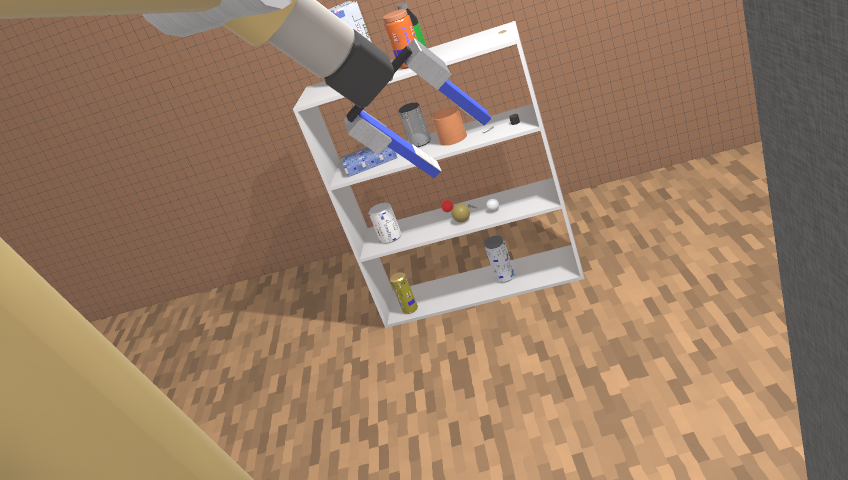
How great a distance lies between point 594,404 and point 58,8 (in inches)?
65.61

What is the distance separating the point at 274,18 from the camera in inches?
27.59

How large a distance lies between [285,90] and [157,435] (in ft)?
8.238

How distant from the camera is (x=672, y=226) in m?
2.491

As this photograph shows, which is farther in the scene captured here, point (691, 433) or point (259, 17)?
point (691, 433)

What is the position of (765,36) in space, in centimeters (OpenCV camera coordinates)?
(20.9, -12.4, 47.5)

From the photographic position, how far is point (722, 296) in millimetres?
2106

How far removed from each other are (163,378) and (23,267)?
2510 millimetres

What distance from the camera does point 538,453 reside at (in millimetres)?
1824

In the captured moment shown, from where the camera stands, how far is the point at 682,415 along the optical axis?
1.782 metres

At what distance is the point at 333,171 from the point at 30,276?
6.686 feet

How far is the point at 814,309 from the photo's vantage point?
53.8 cm

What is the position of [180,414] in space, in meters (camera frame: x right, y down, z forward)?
(-0.132, 0.095, 0.421)

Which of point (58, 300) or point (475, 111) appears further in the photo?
point (475, 111)

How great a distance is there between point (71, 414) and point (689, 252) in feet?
7.239

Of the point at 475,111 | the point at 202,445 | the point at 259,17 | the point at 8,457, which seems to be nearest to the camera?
the point at 8,457

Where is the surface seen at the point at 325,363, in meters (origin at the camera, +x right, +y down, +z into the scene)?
(-0.311, 0.390, 2.451)

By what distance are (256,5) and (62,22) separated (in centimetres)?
239.7

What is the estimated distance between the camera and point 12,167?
299.2cm

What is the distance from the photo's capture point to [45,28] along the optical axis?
2726 mm

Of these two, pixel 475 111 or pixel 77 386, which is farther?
pixel 475 111

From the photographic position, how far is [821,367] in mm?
560

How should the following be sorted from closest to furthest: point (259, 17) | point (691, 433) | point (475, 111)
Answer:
point (259, 17), point (475, 111), point (691, 433)
